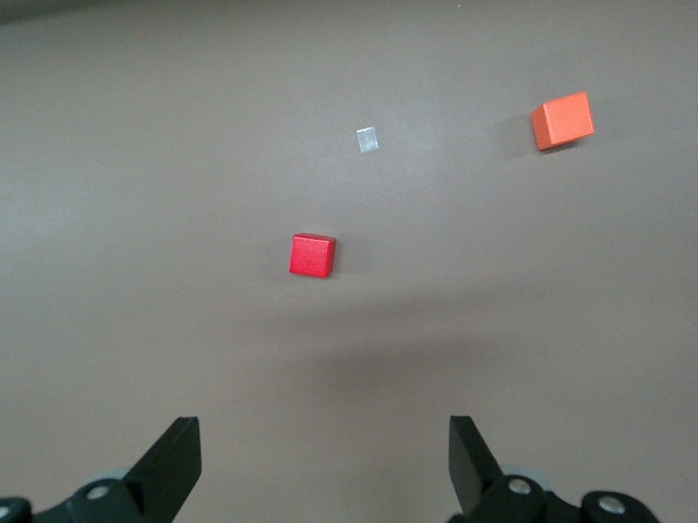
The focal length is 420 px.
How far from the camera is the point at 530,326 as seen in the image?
0.561 meters

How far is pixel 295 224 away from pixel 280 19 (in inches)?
10.56

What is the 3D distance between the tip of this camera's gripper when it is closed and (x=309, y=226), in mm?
429

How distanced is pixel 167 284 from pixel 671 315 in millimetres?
681

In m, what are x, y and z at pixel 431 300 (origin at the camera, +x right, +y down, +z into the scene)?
(0.106, 0.046, 0.570)

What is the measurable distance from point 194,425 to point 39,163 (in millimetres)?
633

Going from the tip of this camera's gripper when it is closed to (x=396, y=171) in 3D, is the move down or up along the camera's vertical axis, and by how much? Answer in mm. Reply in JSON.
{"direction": "up", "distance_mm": 187}

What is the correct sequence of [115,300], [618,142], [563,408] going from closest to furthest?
[618,142] → [563,408] → [115,300]

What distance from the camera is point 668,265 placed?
0.535 metres

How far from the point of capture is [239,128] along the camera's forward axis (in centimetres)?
56.8

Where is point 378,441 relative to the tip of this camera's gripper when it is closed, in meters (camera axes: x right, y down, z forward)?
(0.048, 0.188, 0.435)

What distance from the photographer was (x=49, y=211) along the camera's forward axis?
60.8cm

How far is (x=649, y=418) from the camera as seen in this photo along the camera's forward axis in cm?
55.9

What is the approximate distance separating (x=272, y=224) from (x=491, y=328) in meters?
0.328

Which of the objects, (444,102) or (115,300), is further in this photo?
(115,300)

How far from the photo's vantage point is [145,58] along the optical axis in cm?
56.9

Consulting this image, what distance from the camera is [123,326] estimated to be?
0.617 metres

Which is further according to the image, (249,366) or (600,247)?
(249,366)

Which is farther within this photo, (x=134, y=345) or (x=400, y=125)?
(x=134, y=345)

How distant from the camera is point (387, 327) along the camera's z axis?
580mm

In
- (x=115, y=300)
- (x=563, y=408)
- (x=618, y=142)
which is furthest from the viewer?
(x=115, y=300)

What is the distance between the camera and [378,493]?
60.8 cm

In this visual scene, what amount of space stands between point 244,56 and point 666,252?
60.3cm

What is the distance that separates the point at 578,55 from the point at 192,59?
1.629 feet

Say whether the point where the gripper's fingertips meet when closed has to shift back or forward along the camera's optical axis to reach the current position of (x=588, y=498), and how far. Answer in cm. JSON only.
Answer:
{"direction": "back", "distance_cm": 6.4}

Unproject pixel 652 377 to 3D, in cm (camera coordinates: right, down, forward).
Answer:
(39.7, 14.7, 55.3)

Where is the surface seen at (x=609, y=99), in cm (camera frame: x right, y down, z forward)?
(31.9, -20.7, 52.0)
